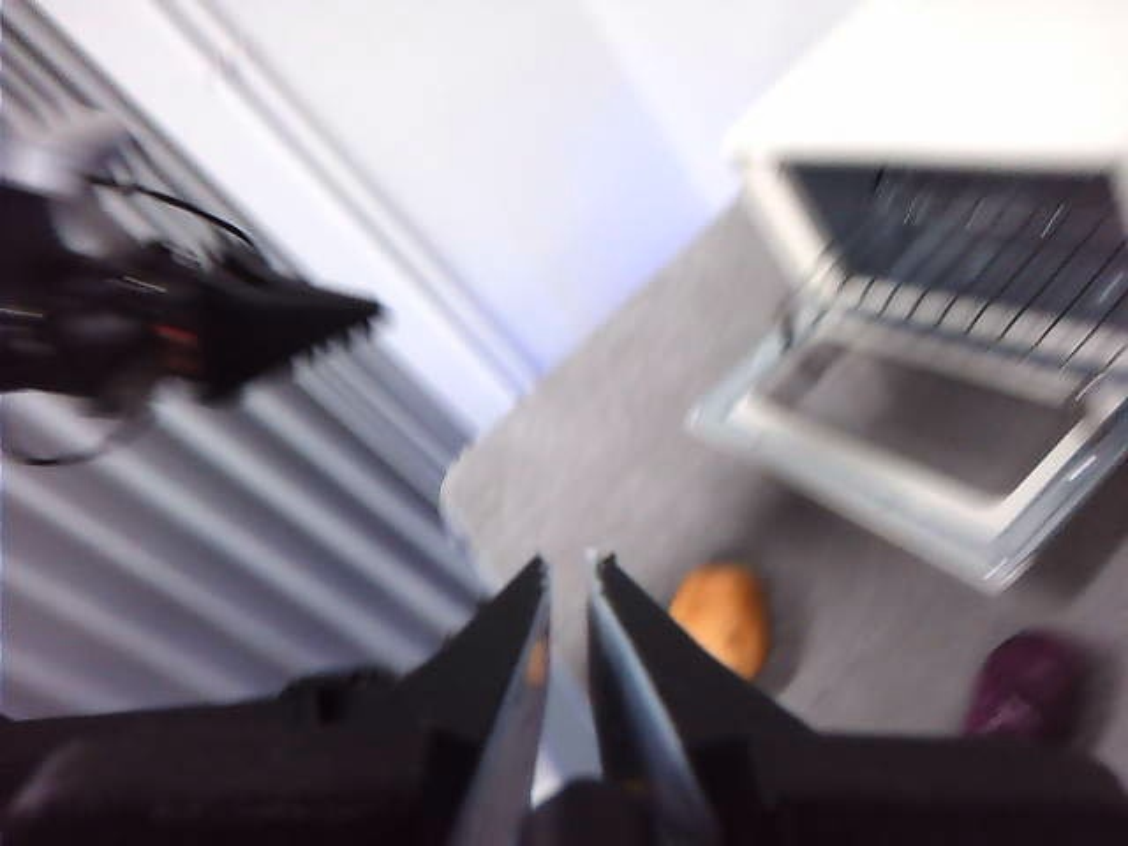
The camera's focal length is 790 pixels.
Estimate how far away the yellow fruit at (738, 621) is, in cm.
49.3
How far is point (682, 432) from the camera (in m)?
0.72
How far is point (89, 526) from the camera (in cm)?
129.2
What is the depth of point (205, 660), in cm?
147.6
